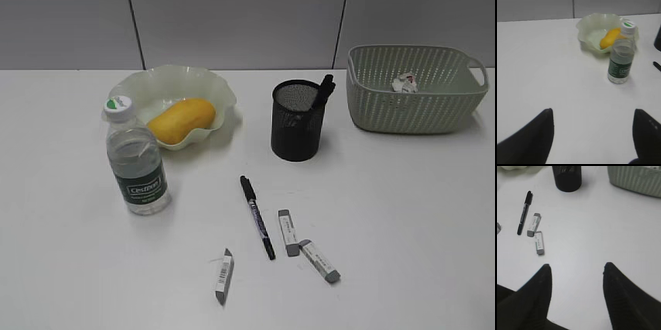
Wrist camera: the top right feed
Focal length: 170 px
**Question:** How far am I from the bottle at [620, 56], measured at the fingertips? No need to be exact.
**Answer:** Straight-line range from the fingertips to the bottle at [620, 56]: 0.30 m.

